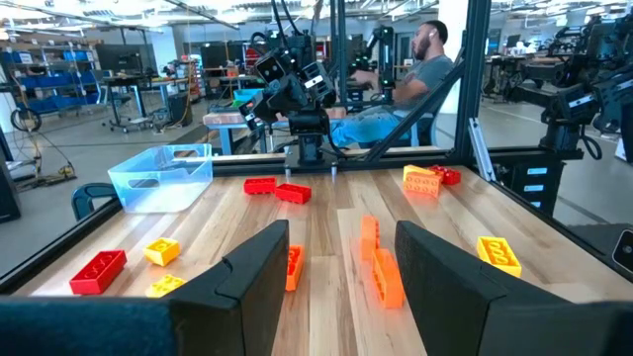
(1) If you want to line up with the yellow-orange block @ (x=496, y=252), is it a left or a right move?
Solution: right
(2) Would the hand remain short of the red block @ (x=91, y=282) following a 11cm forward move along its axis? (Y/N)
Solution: Y
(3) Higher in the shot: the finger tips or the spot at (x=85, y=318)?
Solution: the finger tips
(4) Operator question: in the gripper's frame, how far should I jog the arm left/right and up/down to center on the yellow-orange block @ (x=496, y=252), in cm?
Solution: right by 20.4cm / down by 15.9cm
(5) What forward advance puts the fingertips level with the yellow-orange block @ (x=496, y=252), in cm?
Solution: about 23.8cm
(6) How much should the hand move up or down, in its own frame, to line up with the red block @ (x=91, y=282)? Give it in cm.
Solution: down by 18.2cm
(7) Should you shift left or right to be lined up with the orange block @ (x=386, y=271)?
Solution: right
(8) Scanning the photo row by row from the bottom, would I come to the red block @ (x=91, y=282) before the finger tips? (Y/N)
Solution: Y
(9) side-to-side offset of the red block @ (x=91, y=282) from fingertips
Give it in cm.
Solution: left by 27.6cm
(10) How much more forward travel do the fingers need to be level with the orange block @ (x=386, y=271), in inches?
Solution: about 7.9in
